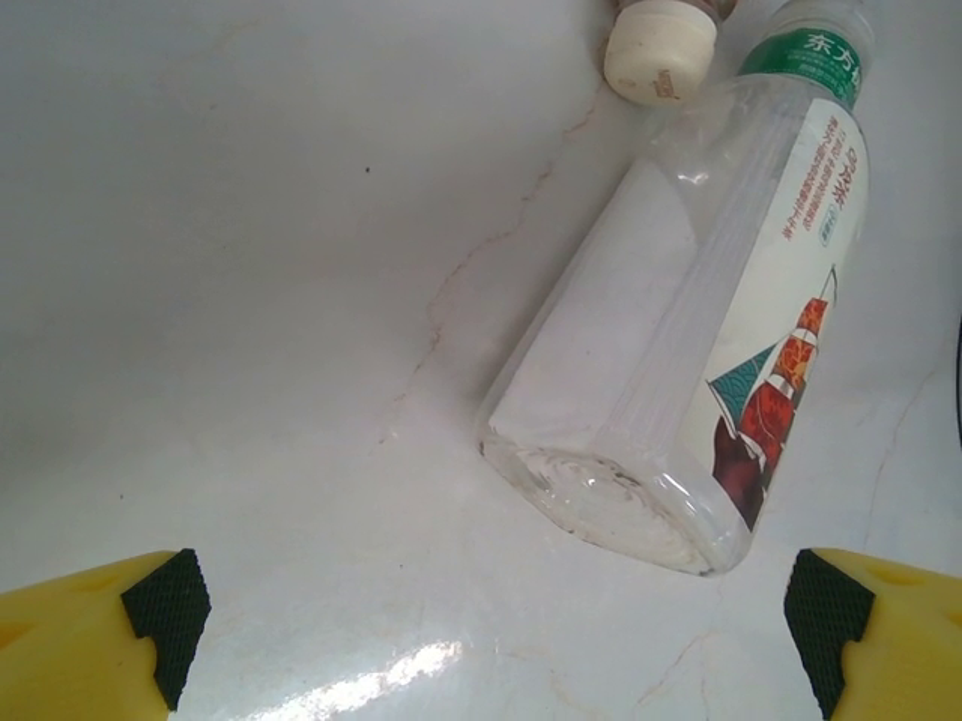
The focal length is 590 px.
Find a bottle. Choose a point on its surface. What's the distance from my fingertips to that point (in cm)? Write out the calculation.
Where the fingertips would meet: pixel (491, 579), depth ≈ 9.4 cm
Bottle: pixel (659, 53), depth ≈ 17.4 cm
Forward = object depth − fingertip depth = 17.4 − 9.4 = 8.0 cm
Right of the fingertips ≈ 5.1 cm
Down from the fingertips ≈ -12.6 cm
Distance = √(forward² + right² + down²) = √(8.0² + 5.1² + (-12.6)²) = 15.8 cm
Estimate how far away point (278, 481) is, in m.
0.136
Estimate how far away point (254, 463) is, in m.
0.133
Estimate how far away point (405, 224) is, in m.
0.154
